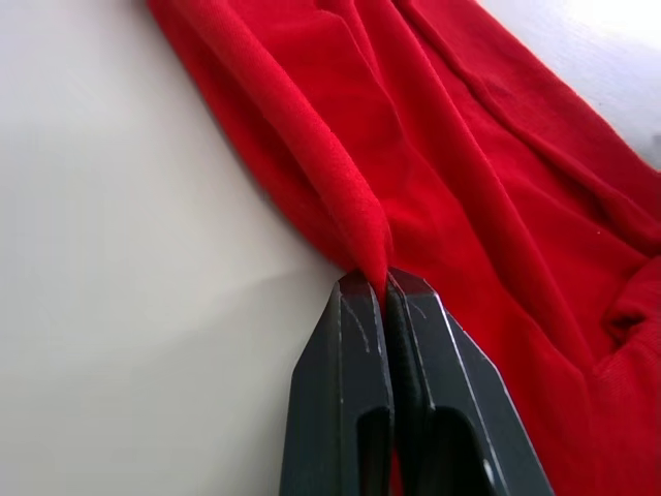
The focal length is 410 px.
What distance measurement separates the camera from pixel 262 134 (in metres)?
0.109

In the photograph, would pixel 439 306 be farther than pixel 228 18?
No

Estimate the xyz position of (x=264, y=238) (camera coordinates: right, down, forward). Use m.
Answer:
(-0.018, -0.002, 0.110)

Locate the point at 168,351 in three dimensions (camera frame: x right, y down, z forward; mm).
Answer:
(-35, 22, 86)

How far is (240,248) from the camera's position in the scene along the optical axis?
0.347 feet

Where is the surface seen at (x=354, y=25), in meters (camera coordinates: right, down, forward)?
(0.009, -0.082, 0.149)

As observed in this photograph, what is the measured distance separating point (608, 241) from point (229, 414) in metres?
0.136

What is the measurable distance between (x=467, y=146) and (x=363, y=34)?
5.8 cm

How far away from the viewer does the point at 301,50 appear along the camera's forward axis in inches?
5.18

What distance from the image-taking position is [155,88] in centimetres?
12.6

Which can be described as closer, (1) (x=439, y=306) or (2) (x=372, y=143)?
(1) (x=439, y=306)

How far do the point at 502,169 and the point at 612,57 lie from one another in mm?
159

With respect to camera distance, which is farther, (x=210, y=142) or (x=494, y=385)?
(x=210, y=142)

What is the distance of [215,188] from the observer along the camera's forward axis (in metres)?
0.114

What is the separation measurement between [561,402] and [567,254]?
0.196 feet

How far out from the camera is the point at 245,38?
11.1cm

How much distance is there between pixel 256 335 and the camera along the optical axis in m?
0.094

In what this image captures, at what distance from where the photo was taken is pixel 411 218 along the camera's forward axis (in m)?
0.109

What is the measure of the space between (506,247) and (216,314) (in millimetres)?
82

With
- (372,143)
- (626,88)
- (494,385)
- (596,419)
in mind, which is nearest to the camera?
(494,385)

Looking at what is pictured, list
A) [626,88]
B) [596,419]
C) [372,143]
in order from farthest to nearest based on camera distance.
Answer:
[626,88] > [372,143] > [596,419]

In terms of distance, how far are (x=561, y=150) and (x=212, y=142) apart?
132mm

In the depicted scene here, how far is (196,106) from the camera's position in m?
0.124
